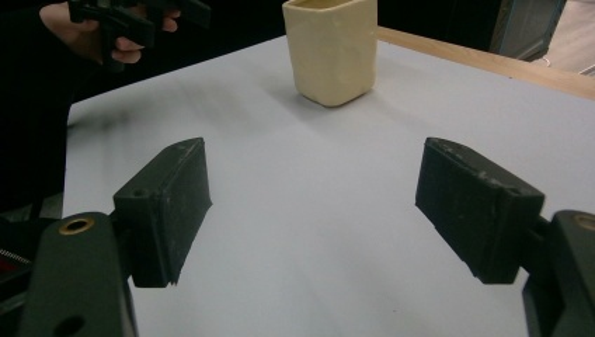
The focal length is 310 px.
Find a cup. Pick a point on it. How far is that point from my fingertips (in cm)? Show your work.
Where the fingertips would meet: at (321, 186), depth ≈ 11.2 cm
Cup: at (331, 25), depth ≈ 30.0 cm
Ahead = object depth - fingertip depth = 30.0 - 11.2 = 18.8 cm
Right of the fingertips ≈ 2.6 cm
Down from the fingertips ≈ -14.7 cm
Total distance = √(ahead² + right² + down²) = √(18.8² + 2.6² + (-14.7)²) = 24.0 cm
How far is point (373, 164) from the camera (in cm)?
27.6
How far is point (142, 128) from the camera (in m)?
0.397
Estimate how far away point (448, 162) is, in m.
0.089
